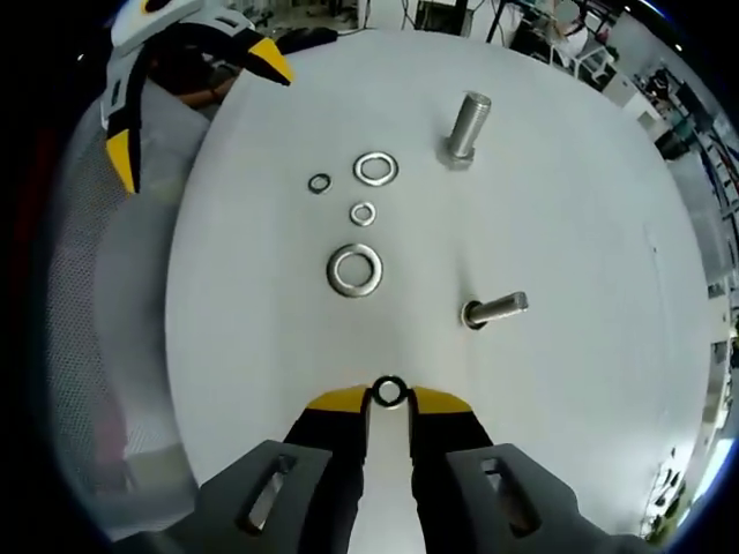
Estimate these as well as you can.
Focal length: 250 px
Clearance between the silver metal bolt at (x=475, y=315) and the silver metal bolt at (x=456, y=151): 10.3 cm
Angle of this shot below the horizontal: 75°
